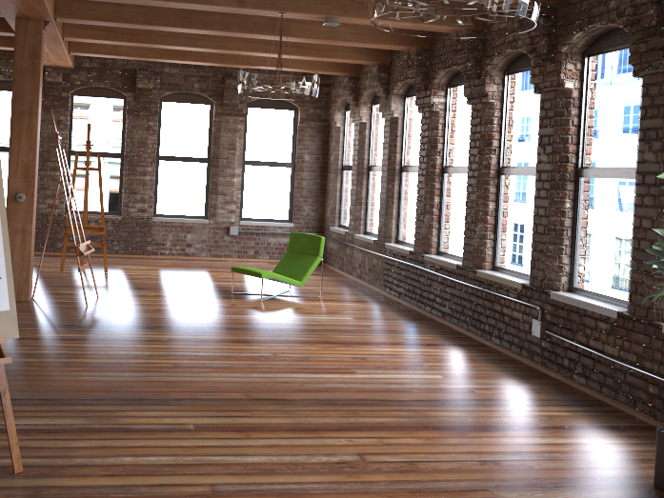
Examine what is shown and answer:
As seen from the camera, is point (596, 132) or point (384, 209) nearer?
point (596, 132)

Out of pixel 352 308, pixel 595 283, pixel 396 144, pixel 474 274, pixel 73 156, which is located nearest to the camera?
pixel 595 283

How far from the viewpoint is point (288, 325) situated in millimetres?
8743

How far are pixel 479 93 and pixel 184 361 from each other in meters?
4.11

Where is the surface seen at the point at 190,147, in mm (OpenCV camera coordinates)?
(-2443, -1753, 14329)

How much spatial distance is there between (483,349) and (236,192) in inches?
287

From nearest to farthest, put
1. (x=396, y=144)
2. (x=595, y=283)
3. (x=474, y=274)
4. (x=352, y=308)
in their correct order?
(x=595, y=283)
(x=474, y=274)
(x=352, y=308)
(x=396, y=144)

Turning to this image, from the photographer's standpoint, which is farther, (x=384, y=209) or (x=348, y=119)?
(x=348, y=119)

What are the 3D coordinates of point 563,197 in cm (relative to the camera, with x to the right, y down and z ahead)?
(194, -44, 724)

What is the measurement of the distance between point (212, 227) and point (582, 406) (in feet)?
29.7

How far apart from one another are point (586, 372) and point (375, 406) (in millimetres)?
1869

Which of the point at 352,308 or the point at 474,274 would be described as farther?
the point at 352,308

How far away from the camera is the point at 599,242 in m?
6.91

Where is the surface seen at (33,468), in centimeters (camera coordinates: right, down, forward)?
(-151, 111, 426)

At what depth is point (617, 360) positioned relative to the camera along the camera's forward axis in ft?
20.7

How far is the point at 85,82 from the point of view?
13.6 meters

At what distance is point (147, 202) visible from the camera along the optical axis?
14059mm

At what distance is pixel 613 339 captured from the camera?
252 inches

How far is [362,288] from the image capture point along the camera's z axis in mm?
12011

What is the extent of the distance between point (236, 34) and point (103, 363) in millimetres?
4529

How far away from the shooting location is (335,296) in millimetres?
11006

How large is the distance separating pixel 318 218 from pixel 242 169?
160 cm

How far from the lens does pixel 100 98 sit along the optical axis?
13859mm
